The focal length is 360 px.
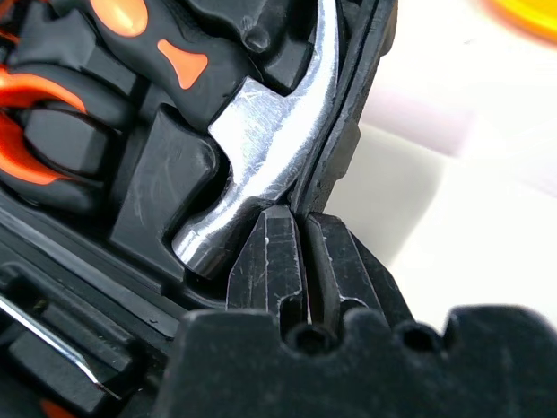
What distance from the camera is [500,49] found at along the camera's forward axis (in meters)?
0.249

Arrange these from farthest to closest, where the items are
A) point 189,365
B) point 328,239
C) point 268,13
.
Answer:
1. point 268,13
2. point 328,239
3. point 189,365

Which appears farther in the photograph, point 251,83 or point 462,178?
point 462,178

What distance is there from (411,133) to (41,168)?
18.6 centimetres

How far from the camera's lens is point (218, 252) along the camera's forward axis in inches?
4.70

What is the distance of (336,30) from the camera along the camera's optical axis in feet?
0.349

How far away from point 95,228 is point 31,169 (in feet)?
0.117

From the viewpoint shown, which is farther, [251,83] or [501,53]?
[501,53]

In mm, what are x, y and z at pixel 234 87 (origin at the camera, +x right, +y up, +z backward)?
(-14, 40, -117)

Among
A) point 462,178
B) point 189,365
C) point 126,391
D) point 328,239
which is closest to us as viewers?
point 189,365

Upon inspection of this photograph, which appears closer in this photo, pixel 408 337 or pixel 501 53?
pixel 408 337

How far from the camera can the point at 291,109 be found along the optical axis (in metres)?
0.112

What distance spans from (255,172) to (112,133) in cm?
6.8

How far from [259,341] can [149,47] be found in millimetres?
108

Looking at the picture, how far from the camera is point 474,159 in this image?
192 millimetres

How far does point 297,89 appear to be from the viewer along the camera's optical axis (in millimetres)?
112

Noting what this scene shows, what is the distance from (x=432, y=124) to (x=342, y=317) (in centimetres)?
17.7

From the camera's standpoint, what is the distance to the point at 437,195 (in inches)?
7.24

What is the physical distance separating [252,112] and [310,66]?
0.023 m

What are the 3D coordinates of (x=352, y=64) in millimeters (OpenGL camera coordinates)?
(22, 43, -104)

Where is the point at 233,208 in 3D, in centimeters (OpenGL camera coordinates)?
(-1.4, 0.0, -11.6)

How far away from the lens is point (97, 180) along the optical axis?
5.69 inches

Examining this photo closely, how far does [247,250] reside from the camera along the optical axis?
0.282 ft
